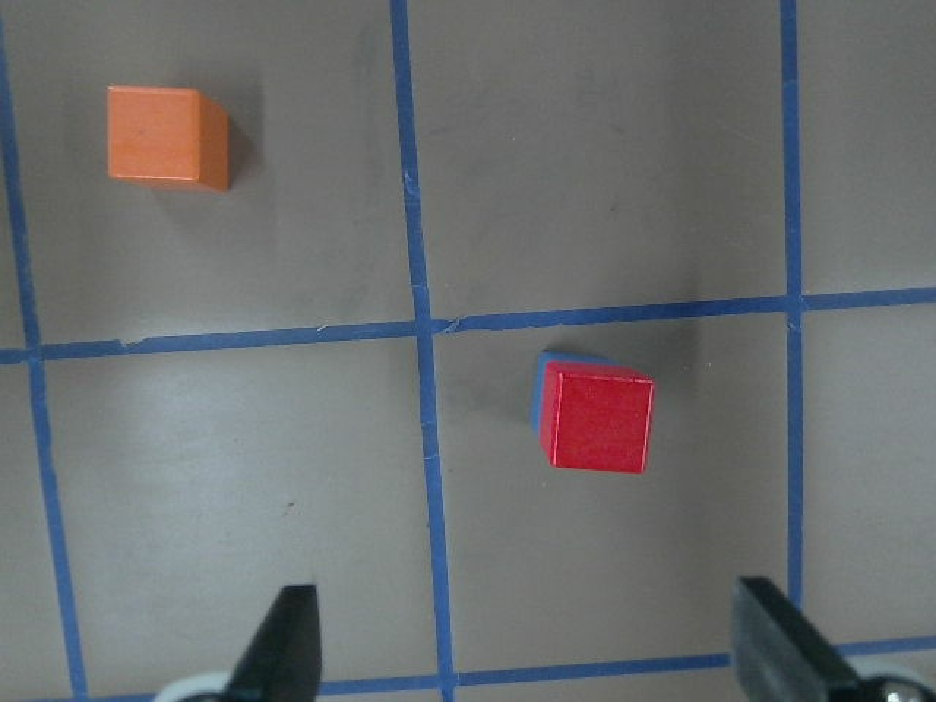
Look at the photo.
I'm trying to aim at the red block — tell me the sideways and up/down shift. A rough figure will do. Right: 5 centimeters and up: 0 centimeters.
I need the approach-axis distance from the fingertips to the red block. A rough figure will do. 18 centimeters.
